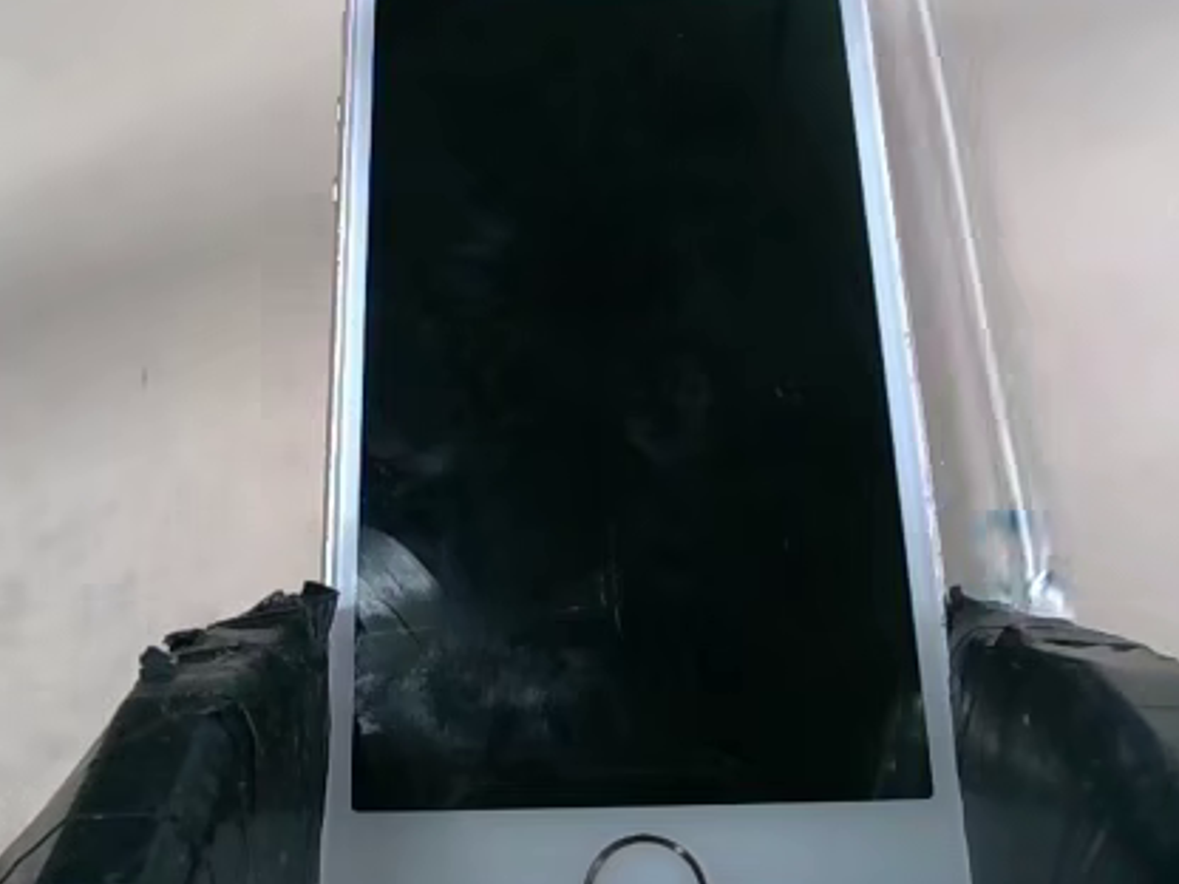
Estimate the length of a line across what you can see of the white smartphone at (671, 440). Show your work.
Actual span ≈ 5.8 cm
Opposite edges: (330, 440), (922, 440)
Apparent span = 922 − 330 = 592 px
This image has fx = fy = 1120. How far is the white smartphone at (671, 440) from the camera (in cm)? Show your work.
Distance = focal length × actual span ÷ apparent span = 1120 × 5.8 ÷ 592 = 11.0 cm
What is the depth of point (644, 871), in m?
0.098
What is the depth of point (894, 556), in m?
0.104
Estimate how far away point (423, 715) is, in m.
0.102
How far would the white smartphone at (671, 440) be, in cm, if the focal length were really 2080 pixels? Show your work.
Distance = focal length × actual span ÷ apparent span = 2080 × 5.8 ÷ 592 = 20.4 cm
